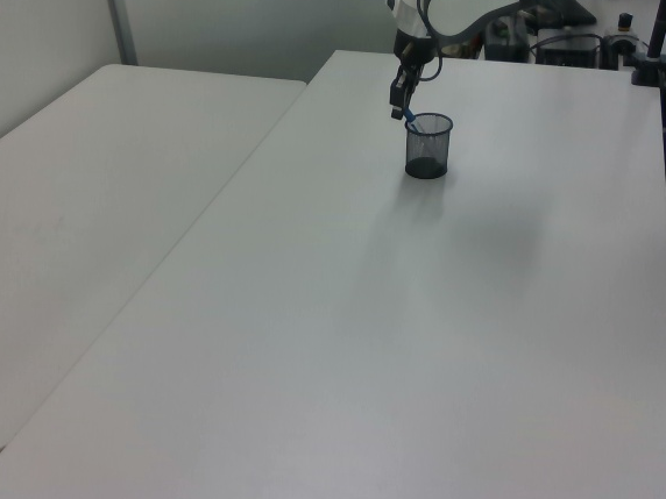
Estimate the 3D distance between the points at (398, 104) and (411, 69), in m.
0.069
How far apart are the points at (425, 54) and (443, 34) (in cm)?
15.8
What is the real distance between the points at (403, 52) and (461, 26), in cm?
19.8
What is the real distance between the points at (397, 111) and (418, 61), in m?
0.114
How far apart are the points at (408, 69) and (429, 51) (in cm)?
4.6
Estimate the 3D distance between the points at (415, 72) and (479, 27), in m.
0.233
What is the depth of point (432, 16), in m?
1.051
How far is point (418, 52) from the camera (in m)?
1.214
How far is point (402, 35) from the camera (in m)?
1.211
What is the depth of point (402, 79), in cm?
124.1
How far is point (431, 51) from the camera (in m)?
1.219
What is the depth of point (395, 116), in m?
1.322
